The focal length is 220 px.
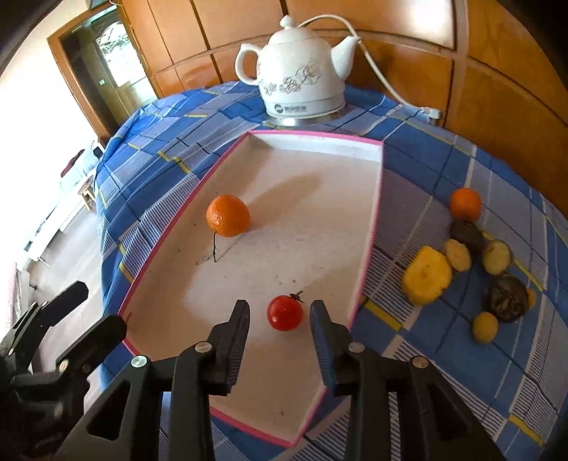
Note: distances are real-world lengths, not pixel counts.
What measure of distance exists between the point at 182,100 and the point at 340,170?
725mm

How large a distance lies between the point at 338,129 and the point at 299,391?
13.41 inches

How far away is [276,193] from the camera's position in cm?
23.8

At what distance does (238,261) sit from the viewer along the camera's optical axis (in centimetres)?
20.0

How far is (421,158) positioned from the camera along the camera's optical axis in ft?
0.777

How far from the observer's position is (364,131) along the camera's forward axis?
0.286 m

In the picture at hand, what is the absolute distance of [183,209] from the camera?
0.723 feet

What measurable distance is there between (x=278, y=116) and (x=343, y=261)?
0.287m

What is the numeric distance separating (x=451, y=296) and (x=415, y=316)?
0.146ft

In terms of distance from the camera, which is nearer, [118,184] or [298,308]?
[298,308]

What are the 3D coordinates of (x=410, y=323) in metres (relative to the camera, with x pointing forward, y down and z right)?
(0.145, 0.061, 0.105)

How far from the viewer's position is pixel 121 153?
0.504 meters

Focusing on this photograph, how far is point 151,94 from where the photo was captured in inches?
105.86

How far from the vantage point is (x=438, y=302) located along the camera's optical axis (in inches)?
5.84

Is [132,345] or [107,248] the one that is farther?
[107,248]

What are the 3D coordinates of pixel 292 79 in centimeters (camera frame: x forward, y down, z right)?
(25.6, -25.2, 1.9)

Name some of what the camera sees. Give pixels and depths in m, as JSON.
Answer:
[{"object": "orange", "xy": [228, 215], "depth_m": 0.190}, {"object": "white ceramic kettle", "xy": [302, 78], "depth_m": 0.251}, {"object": "pink-rimmed white tray", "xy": [369, 248], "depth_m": 0.152}, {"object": "small red tomato", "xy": [284, 312], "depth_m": 0.145}]

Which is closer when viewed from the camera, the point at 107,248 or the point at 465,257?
the point at 465,257
